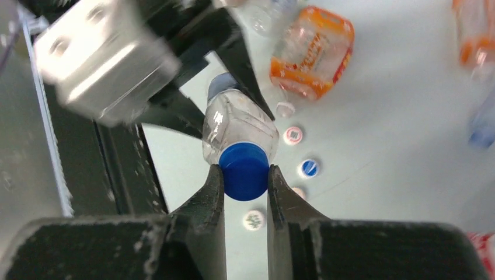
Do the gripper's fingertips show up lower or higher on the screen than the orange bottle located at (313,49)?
Lower

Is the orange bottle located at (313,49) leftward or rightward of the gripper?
Right

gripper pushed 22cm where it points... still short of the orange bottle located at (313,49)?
Yes

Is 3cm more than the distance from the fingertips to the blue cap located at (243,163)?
Yes

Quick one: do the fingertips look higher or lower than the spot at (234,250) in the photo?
Higher

